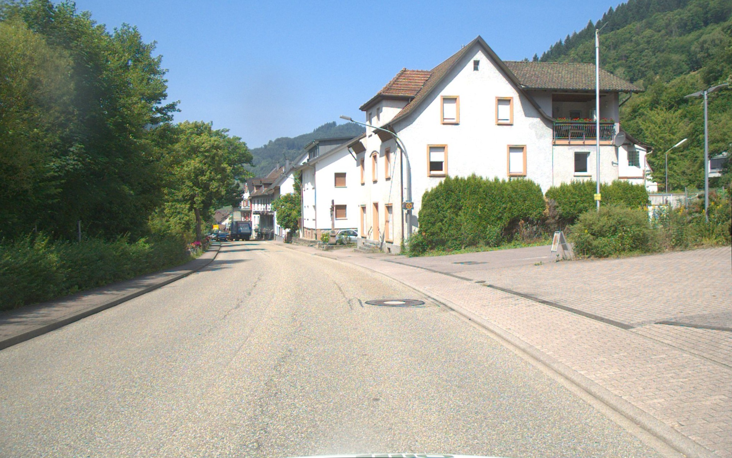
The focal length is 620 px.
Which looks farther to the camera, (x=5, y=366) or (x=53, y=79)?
(x=53, y=79)

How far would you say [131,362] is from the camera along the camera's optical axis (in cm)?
735

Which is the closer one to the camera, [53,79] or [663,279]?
[663,279]

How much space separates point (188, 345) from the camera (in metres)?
8.27

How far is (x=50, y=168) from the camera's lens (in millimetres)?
16890

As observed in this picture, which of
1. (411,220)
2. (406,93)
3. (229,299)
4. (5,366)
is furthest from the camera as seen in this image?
(406,93)

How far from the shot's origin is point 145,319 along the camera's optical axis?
1118 centimetres

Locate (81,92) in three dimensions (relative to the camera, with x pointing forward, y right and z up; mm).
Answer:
(21172, -9980, 4359)

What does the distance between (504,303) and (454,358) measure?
15.2 feet

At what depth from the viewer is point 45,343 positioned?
924cm

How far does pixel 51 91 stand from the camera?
20.2 metres

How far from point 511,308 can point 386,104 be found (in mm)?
28707

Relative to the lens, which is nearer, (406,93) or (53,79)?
(53,79)

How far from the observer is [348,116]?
112 feet

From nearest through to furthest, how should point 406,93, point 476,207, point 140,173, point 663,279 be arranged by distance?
point 663,279
point 140,173
point 476,207
point 406,93

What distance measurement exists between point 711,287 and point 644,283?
5.10 feet

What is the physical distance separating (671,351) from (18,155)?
14.1 meters

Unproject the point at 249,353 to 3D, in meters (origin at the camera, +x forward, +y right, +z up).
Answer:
(7.63, -1.51, -1.51)

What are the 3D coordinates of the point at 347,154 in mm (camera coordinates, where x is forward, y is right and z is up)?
(59908, -2339, 6522)

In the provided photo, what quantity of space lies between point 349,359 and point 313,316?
3.56 metres

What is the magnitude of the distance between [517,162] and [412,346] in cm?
3056

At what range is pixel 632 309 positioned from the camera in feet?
31.9

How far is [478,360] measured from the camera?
23.6 feet
